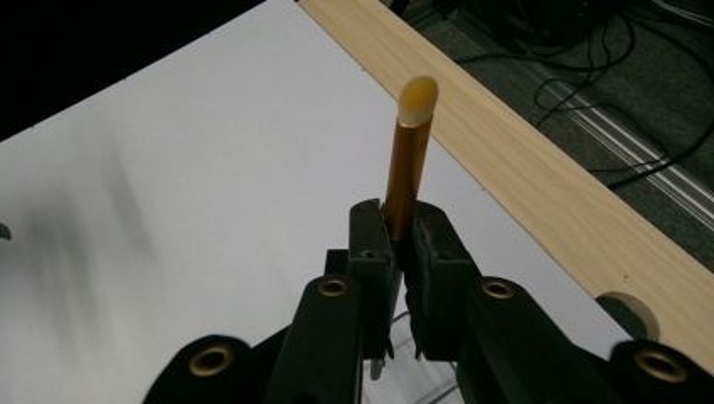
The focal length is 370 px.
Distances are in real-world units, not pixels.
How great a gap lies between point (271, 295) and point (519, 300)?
0.934 feet

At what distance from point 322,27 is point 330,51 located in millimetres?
79

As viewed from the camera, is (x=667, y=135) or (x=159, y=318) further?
(x=667, y=135)

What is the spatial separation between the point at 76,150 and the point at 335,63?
0.34 meters

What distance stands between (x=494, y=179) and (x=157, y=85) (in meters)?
0.43

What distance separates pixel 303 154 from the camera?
1.273ft

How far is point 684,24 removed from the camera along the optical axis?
131.8cm

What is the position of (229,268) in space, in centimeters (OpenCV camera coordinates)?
(-11.9, 6.2, 34.1)

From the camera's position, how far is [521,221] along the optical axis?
34.3cm

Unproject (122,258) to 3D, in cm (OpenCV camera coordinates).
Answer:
(-23.6, 5.7, 36.6)

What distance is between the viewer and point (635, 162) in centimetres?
111.7

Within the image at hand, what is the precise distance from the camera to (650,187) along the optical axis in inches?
42.25

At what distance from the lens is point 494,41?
143.7 centimetres

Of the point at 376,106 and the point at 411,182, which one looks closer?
the point at 411,182

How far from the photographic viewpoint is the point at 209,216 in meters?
0.37

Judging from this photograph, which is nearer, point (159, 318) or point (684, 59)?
point (159, 318)

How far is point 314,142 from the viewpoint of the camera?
0.39 meters

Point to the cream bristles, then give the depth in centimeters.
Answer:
(418, 93), 7.4 centimeters
